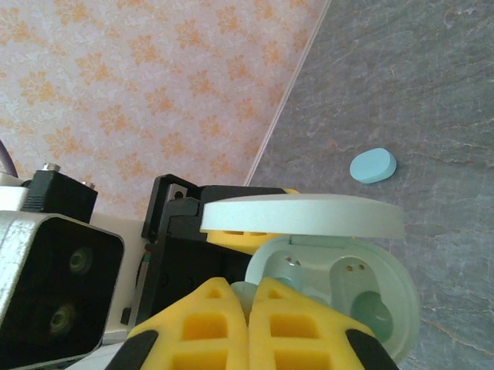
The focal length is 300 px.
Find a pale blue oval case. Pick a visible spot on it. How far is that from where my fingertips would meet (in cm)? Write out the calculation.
Where the fingertips would meet: pixel (251, 295), depth ≈ 9.3 cm
Pale blue oval case: pixel (373, 166), depth ≈ 40.1 cm
Ahead = object depth - fingertip depth = 40.1 - 9.3 = 30.8 cm
Right of the fingertips ≈ 16.4 cm
Down from the fingertips ≈ -5.7 cm
Total distance = √(ahead² + right² + down²) = √(30.8² + 16.4² + (-5.7)²) = 35.4 cm
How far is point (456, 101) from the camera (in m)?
0.366
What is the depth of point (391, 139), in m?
0.419
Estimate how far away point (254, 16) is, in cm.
65.0
